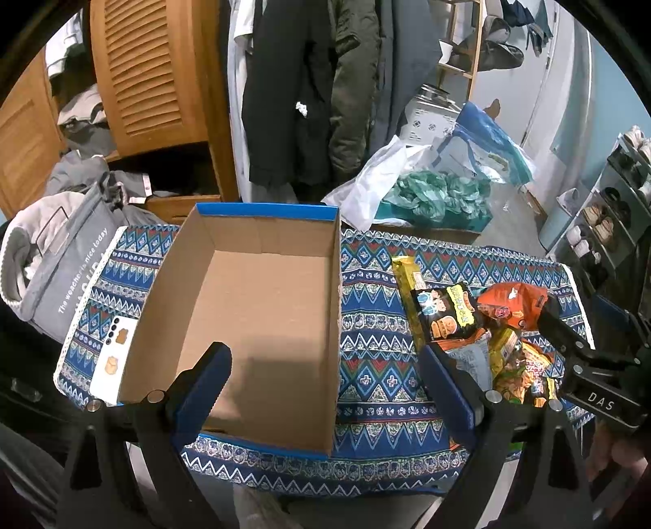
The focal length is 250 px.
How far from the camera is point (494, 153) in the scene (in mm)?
421

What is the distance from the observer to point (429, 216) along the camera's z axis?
0.490 m

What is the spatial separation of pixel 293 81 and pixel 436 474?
745 mm

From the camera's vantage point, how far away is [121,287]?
37.4 centimetres

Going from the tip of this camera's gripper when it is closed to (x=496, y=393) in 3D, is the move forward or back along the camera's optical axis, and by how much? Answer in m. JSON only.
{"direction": "back", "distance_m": 0.067}

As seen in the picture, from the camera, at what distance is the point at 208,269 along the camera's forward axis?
406 mm

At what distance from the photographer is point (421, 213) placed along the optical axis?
50.8 cm

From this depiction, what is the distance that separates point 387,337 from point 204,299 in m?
0.290

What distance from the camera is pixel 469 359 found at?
0.248m

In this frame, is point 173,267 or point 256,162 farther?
point 256,162

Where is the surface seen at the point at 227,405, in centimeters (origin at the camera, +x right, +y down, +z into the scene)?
(-12.7, 17.2, 27.8)

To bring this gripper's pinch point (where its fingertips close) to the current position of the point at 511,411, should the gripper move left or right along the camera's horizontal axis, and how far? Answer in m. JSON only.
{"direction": "right", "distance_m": 0.060}

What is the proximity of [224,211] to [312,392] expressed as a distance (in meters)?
0.290

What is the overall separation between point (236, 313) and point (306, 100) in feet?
1.612

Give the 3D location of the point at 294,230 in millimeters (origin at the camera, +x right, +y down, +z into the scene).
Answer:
(-45, -67, 377)

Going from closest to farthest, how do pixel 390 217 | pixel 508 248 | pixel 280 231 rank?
pixel 280 231 → pixel 390 217 → pixel 508 248

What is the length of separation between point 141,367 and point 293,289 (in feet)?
0.829

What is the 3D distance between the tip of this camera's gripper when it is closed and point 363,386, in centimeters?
20.1

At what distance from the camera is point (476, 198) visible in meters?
0.490

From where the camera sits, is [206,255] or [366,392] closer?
[366,392]

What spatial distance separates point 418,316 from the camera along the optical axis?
0.327 meters

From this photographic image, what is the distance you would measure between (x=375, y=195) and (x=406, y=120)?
0.312 m

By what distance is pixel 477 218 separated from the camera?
55.8cm

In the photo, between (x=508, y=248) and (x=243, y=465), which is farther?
(x=508, y=248)

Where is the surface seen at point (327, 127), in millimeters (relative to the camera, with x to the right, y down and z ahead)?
(9, -345, 515)

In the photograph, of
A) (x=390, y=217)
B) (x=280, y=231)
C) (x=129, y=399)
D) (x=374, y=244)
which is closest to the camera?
(x=129, y=399)

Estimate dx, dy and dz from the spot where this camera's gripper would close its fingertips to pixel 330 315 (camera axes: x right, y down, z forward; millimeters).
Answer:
(9, 21, 200)
